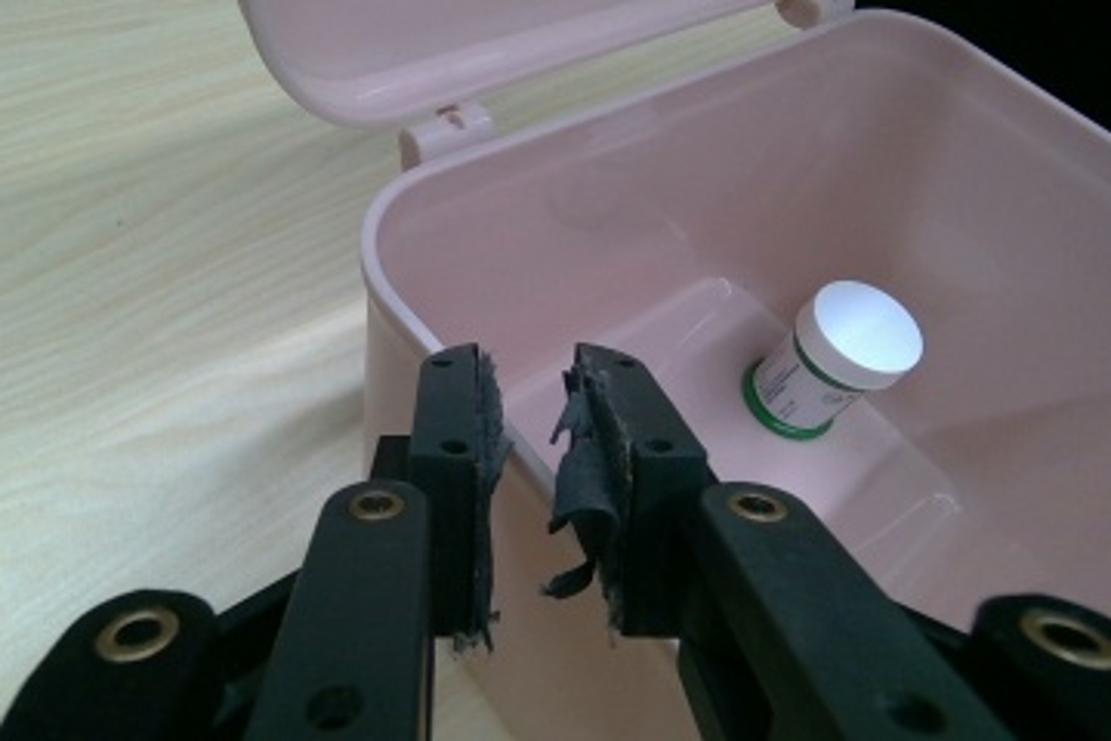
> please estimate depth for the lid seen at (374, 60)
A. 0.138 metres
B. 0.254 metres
A
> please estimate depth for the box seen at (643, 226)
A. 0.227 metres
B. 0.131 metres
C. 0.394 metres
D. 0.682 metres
A
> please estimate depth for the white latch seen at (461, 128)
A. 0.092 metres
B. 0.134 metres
B
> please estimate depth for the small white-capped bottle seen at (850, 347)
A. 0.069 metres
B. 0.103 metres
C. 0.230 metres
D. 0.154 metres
C
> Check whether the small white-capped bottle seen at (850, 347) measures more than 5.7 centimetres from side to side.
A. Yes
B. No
B
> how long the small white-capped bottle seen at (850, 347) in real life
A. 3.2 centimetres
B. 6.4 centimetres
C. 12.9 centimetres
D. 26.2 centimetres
B
